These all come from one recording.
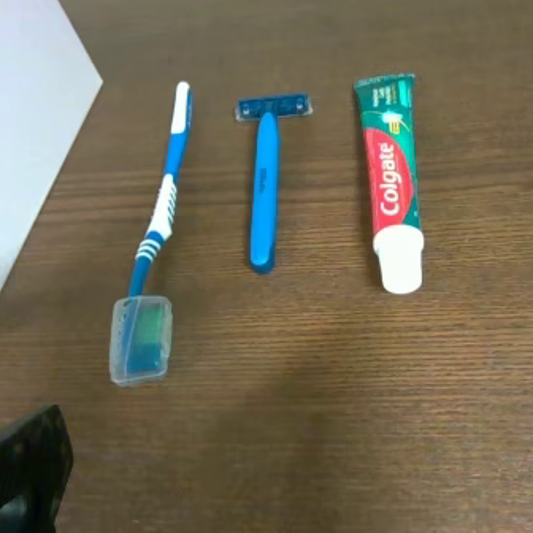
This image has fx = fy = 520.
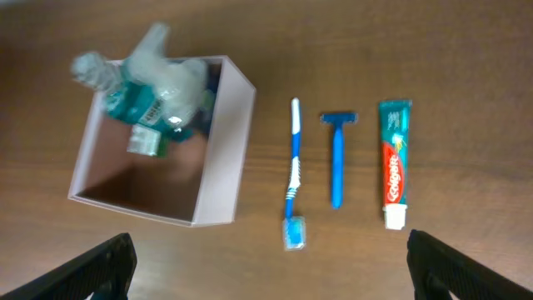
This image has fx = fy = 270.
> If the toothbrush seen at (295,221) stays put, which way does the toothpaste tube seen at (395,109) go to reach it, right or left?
Left
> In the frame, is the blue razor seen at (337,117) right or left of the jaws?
Right
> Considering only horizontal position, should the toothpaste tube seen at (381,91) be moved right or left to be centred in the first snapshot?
Left
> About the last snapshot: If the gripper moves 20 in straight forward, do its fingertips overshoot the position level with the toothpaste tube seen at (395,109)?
Yes
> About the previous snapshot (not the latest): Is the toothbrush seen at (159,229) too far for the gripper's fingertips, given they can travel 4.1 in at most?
Yes
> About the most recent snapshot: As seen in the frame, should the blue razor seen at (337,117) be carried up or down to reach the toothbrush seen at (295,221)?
Down
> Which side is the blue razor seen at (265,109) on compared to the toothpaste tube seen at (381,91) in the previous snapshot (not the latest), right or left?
Left
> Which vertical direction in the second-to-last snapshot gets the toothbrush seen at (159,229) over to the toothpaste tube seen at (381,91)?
Up
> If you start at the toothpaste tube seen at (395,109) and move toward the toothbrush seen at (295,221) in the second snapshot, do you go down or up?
Down
